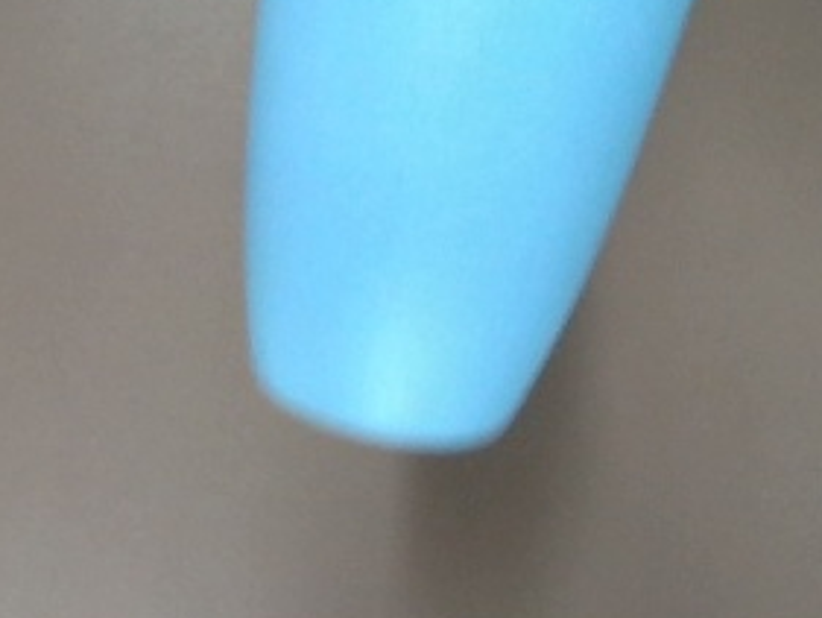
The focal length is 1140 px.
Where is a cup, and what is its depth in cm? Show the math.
Pixel: (460, 115)
Edges: (255, 80), (636, 157)
Span in pixels = sqrt((636 - 255)^2 + (157 - 80)^2) = 389 px
Real span: about 9.2 cm
Distance from the camera = focal length * real span / span in pixels = 1140 * 9.2 / 389 = 27.0 cm
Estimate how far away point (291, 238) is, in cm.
27.6
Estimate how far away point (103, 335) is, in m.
0.576
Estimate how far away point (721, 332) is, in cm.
59.1
